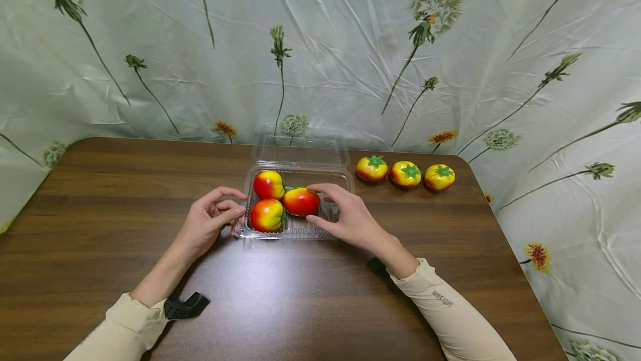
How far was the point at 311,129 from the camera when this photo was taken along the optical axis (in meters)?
0.65

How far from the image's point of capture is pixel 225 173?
0.54m

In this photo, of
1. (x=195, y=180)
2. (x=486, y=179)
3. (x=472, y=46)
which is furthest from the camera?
(x=486, y=179)

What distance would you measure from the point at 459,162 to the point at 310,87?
18.34 inches

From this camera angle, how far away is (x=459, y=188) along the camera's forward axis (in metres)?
0.61

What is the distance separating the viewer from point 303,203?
461mm

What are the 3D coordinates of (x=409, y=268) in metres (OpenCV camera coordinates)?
(0.137, 0.156, 0.375)

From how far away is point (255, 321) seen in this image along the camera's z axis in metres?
0.39

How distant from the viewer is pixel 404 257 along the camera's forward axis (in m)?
0.38

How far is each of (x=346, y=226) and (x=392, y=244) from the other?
0.267 feet

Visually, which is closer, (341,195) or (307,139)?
(341,195)

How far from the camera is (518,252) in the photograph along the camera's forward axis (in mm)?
552

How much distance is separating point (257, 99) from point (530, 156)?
71.8 cm

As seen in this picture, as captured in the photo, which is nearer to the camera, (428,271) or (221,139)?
(428,271)

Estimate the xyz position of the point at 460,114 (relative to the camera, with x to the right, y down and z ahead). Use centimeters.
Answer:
(34.1, -18.3, 58.5)

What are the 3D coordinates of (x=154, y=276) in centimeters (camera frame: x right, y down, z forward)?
(-25.9, 16.2, 35.7)

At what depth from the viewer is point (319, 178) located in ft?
1.74

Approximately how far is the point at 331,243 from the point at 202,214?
9.91 inches

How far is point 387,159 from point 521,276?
0.44 meters

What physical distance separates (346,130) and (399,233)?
13.00 inches

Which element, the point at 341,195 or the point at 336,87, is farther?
the point at 336,87

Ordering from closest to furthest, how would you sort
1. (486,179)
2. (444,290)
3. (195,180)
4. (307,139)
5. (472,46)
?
(444,290), (472,46), (195,180), (307,139), (486,179)

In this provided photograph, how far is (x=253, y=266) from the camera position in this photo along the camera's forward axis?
0.44m
